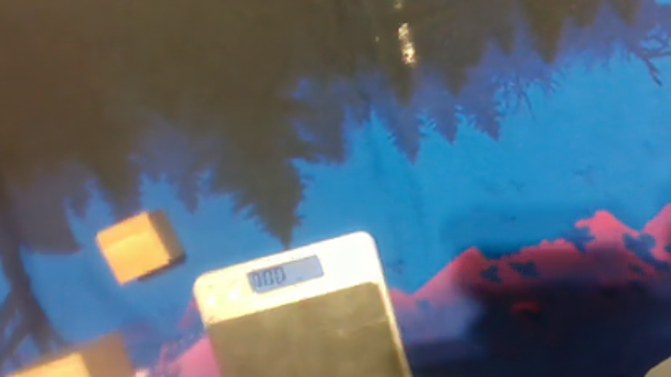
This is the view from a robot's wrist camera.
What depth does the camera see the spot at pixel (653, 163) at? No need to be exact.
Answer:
Approximately 403 millimetres
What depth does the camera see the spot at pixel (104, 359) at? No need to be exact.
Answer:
Approximately 417 millimetres
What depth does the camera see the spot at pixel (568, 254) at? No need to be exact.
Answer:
Approximately 411 millimetres
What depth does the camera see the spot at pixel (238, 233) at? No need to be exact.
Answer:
Approximately 431 millimetres
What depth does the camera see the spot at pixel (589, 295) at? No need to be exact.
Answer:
Approximately 412 millimetres
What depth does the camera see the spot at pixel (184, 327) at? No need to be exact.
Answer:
Approximately 438 millimetres
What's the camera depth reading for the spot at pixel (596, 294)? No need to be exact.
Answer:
Approximately 411 millimetres
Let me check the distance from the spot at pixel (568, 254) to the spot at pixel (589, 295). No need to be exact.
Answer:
Approximately 27 millimetres
